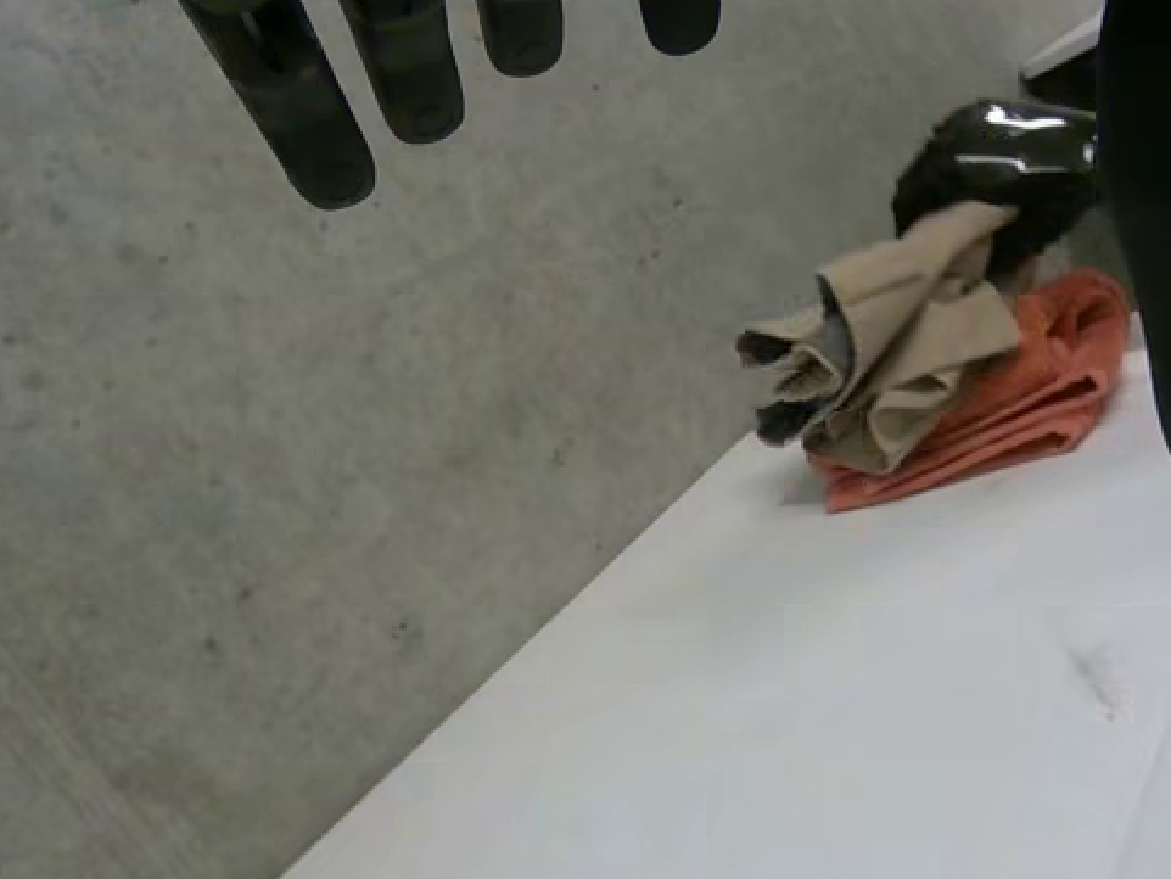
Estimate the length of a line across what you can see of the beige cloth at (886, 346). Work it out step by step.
Actual span ≈ 19.2 cm
Opposite edges: (767, 439), (983, 272)
Span in pixels = sqrt((983 - 767)^2 + (439 - 272)^2) = 273 px
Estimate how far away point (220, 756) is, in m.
0.623
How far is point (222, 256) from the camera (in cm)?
68.5
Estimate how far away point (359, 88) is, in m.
0.782
